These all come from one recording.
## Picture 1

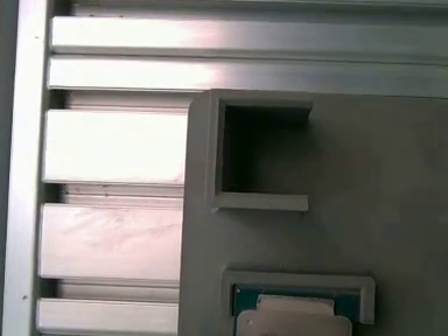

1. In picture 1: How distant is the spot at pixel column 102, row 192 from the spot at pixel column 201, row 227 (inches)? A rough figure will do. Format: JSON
{"estimate_in": 2}
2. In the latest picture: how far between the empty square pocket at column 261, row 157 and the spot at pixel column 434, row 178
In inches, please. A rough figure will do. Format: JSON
{"estimate_in": 3}
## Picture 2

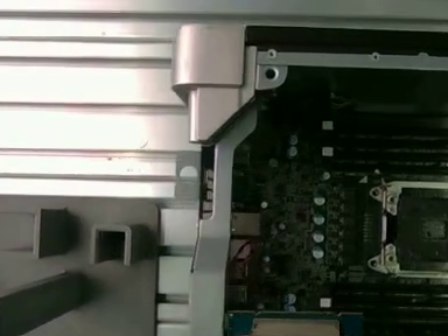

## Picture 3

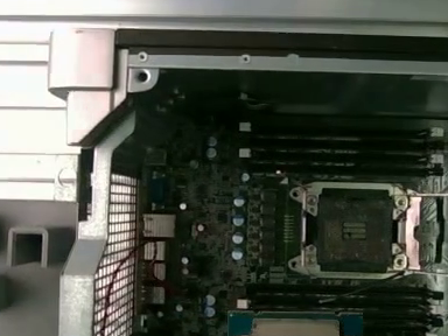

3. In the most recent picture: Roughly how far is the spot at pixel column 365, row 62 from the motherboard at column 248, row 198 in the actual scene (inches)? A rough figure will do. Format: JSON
{"estimate_in": 7}
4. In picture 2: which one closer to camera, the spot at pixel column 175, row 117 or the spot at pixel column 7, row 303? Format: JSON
{"estimate": "spot at pixel column 7, row 303"}
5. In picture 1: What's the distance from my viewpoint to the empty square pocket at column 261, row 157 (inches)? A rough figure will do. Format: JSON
{"estimate_in": 7}
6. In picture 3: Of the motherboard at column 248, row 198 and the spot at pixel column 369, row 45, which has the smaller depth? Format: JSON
{"estimate": "spot at pixel column 369, row 45"}
